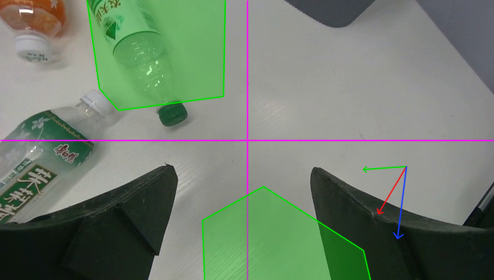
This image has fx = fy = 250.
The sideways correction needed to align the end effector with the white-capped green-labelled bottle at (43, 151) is 0.188 m left.
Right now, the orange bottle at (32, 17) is 0.306 m from the gripper tips.
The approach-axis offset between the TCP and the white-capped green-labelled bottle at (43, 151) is 0.057 m.
